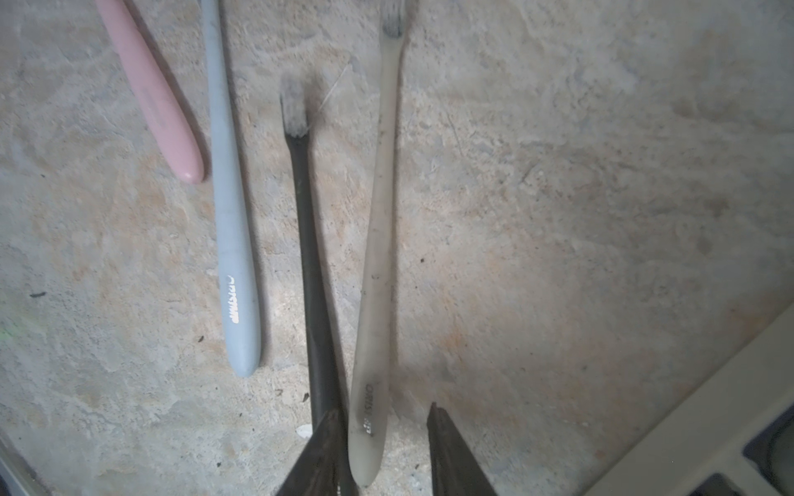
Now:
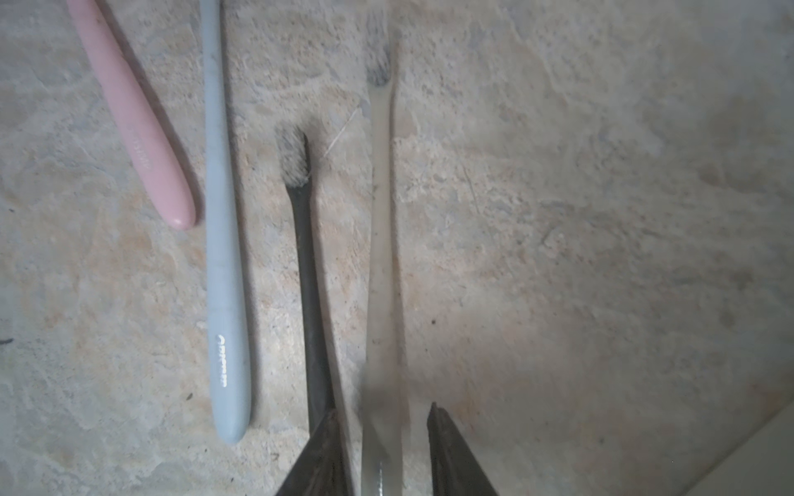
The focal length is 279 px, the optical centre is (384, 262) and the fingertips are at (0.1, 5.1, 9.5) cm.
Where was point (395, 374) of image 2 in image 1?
[387, 310]
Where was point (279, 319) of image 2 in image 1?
[281, 264]
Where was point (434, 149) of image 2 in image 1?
[419, 98]
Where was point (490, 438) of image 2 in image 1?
[478, 369]
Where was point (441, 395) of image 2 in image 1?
[430, 329]
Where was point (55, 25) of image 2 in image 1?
[78, 6]
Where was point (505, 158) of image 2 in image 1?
[486, 103]
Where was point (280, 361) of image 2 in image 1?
[282, 303]
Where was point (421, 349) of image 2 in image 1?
[411, 286]
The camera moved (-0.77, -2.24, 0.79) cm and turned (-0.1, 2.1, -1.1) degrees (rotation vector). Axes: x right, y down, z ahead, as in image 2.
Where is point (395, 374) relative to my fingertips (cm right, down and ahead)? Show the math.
In image 1: (387, 310)
Lens distortion: small, but non-square pixels can throw off triangulation
Estimated depth ~ 10.9 cm
Right of the camera ~ 0.4 cm
Down from the camera ~ 4.1 cm
Offset = (right, down, depth) - fingertips = (0.4, 4.1, 10.9) - (0.1, 5.1, 9.5) = (0.3, -1.0, 1.4) cm
Is that point where the fingertips would close? no
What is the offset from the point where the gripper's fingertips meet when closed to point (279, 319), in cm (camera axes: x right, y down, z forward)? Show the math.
In image 1: (281, 264)
Lens distortion: small
With the camera's turn undone = (281, 264) rotated by (0.1, -2.1, 1.1) degrees = (269, 261)
Parallax in y = 261 - 319 = -58 px
Pixels from centre = 261 - 262 = -1 px
Depth = (focal length * move down - pixels from centre * move ahead) / parallax = (279 * (-2.24) - (-1) * 0.79) / (-58) = (-624.96 - (-0.79)) / (-58) = -624.17 / (-58) = 10.8 cm
Right of the camera = (x - centre x) * depth / focal length = (279 - 384) * 10.8 / 279 = -4.1 cm
Down from the camera = (y - centre y) * depth / focal length = (319 - 262) * 10.8 / 279 = 2.2 cm
Offset = (right, down, depth) - fingertips = (-4.1, 2.2, 10.8) - (0.1, 5.1, 9.5) = (-4.2, -2.9, 1.3) cm
Is that point where the fingertips would close? no
